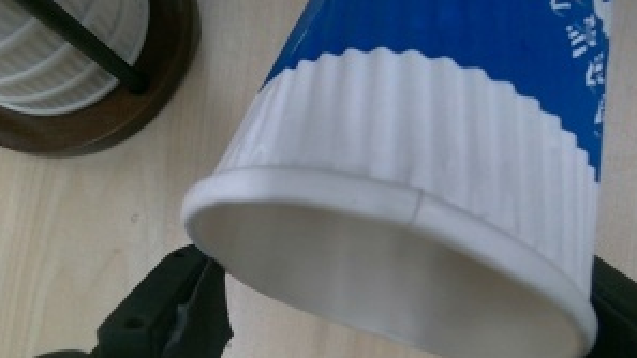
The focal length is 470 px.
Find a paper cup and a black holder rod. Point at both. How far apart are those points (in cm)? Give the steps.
Paper cup: pixel (391, 206), depth ≈ 5.2 cm
Black holder rod: pixel (50, 16), depth ≈ 12.1 cm
Difference in the image plane ≈ 9.7 cm
Depth difference = 12.1 - 5.2 = 6.9 cm
Distance = √(difference in the image plane² + depth difference²) = √(9.7² + 6.9²) = 11.9 cm
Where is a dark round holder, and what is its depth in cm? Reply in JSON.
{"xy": [76, 133], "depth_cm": 17.7}
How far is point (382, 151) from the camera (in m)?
0.053
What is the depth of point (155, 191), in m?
0.187
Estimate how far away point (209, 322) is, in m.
0.089
